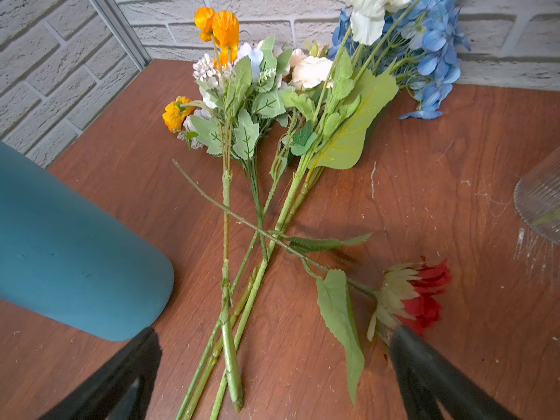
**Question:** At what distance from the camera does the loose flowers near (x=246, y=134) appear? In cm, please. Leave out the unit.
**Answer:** 30.4

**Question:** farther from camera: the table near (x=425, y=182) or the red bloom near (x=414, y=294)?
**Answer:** table

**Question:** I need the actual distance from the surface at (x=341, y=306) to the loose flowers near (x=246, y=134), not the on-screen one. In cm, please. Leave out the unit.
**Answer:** 22.1

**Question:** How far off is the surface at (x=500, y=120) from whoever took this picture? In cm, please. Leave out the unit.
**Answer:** 28.7

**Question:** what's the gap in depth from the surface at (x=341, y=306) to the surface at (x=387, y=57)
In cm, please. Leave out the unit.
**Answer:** 10.7

